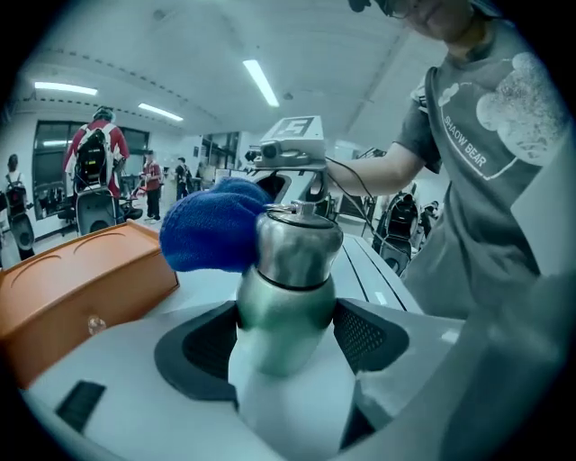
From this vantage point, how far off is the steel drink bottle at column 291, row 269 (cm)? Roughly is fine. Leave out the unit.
6
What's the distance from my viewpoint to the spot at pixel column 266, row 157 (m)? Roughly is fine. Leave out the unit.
0.16
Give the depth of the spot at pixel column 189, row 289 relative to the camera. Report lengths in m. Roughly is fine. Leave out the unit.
0.17
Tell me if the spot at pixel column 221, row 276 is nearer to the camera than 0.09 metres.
No.
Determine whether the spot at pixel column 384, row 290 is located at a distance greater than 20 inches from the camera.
No.
